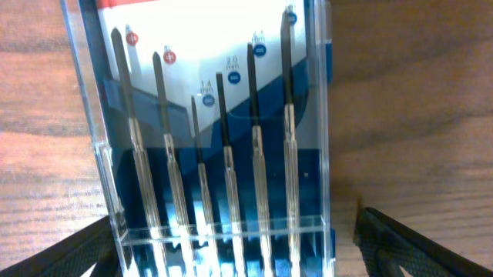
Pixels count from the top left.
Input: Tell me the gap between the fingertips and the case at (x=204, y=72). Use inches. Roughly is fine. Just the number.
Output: 2
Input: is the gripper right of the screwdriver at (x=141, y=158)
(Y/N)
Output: Y
